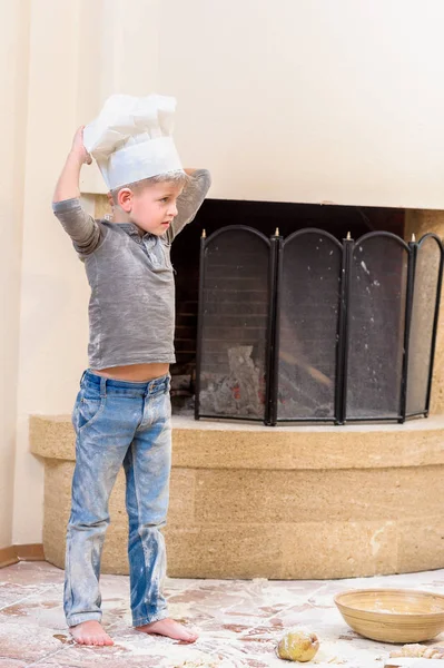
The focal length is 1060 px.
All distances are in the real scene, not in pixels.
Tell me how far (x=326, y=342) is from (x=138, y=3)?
46.5 inches

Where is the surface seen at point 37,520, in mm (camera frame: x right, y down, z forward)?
(-569, 574, 3277)

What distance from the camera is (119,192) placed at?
2.49 metres

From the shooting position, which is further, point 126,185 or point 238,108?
point 238,108

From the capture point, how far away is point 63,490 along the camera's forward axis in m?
3.18

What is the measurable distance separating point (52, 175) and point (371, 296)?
3.49 ft

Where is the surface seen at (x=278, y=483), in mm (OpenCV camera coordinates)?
(168, 444, 3160)

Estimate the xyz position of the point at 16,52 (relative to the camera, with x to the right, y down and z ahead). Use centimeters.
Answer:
(-61, -83, 314)

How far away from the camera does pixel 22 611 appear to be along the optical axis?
2.71 metres

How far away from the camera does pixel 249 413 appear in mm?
3326

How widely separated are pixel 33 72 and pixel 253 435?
1273 mm

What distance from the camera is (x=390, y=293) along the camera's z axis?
341cm

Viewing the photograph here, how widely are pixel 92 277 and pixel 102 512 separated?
55cm

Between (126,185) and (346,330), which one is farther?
(346,330)

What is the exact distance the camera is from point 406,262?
3424 mm

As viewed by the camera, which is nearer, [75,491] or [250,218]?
[75,491]

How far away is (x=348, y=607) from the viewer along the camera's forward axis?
2.54 meters

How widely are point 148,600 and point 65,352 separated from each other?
3.22 ft

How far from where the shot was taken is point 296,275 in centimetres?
332

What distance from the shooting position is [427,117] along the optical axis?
3.37m

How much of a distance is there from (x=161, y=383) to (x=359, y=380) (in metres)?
1.02
